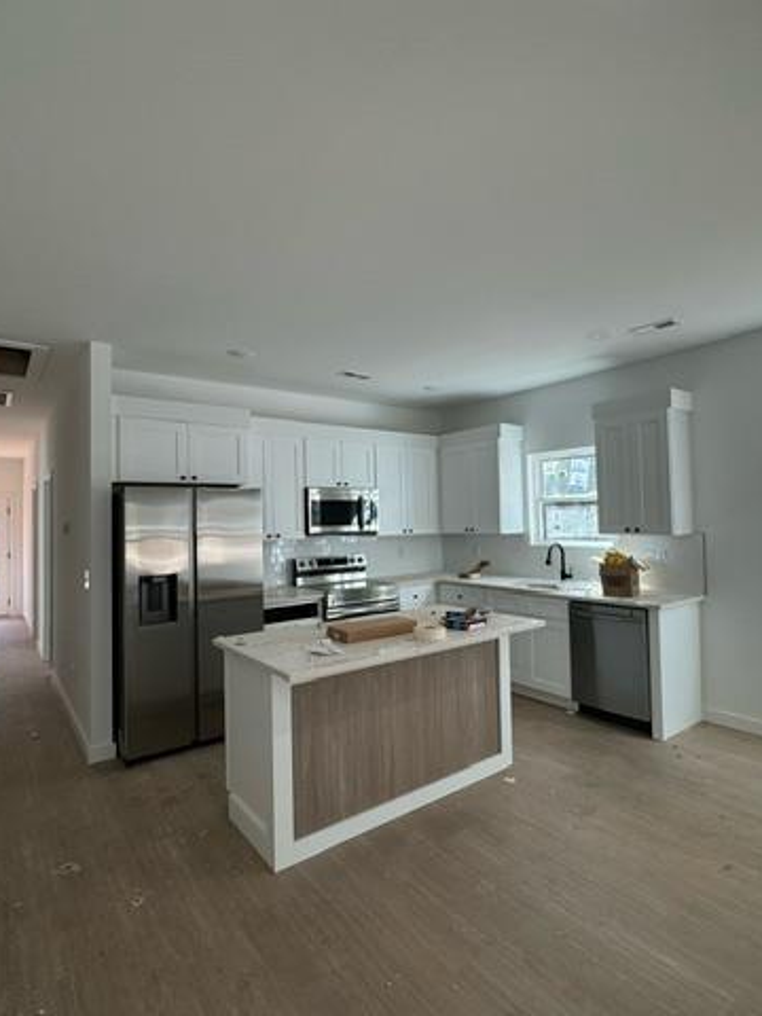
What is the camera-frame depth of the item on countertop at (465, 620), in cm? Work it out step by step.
Opposite edges: (441, 620), (488, 618)
Physical span across the view: about 26.4 cm
Apparent span = sqrt((488 - 441)^2 + (620 - 618)^2) = 47 px
Focal length: about 580 px
Distance from the camera = focal length * physical span / apparent span = 580 * 26.4 / 47 = 325.8 cm
